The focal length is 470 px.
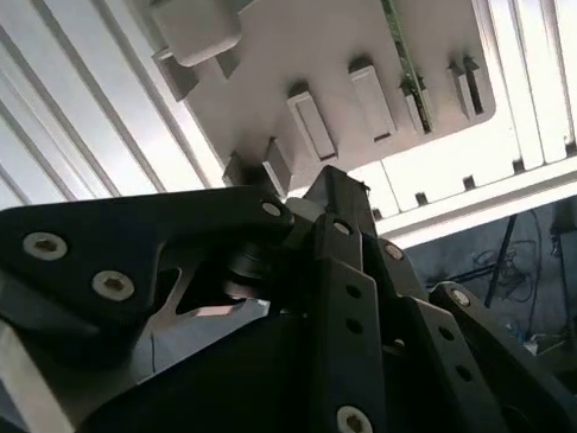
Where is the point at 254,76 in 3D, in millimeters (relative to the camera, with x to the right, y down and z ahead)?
(-24, -100, 338)

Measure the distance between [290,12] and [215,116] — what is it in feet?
0.31

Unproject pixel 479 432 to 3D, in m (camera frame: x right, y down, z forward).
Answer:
(0.030, 0.033, 0.071)

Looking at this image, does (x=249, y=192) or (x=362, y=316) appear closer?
(x=362, y=316)

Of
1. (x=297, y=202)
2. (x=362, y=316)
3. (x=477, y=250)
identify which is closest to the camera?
(x=362, y=316)

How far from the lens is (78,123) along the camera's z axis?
0.38 metres

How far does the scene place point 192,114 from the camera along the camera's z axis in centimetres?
35.6

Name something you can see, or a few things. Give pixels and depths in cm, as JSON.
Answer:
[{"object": "holder plate", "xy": [274, 45], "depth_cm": 32.5}]

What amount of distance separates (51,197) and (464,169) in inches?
13.78

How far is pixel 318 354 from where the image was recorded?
7.5 cm

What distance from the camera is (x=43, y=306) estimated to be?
0.230 ft

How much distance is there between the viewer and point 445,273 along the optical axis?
143.3cm

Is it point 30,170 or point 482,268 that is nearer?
point 30,170

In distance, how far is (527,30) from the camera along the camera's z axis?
1.025 feet

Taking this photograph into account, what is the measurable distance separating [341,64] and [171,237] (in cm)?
26.7

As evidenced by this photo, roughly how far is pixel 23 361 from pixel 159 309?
0.094 ft

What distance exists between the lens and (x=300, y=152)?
0.37 metres

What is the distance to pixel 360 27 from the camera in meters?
0.31
